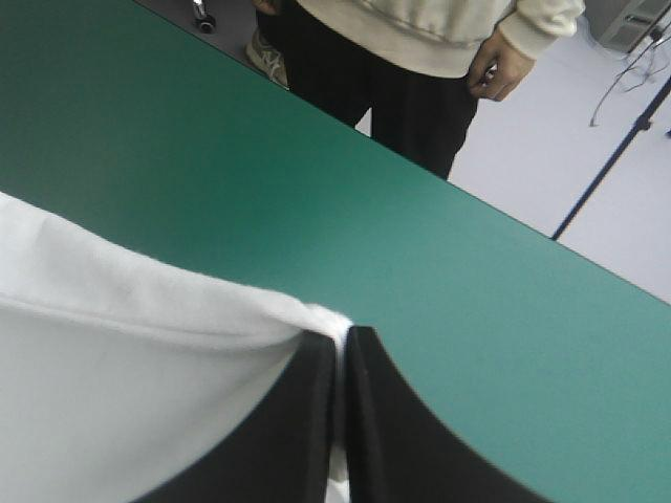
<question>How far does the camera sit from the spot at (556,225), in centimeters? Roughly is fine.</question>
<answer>166 cm.</answer>
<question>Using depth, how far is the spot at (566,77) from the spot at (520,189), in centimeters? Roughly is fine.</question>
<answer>66 cm.</answer>
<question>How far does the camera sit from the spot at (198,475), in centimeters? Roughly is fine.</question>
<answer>6 cm.</answer>
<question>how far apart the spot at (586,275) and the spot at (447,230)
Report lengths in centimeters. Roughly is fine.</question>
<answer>16 cm.</answer>
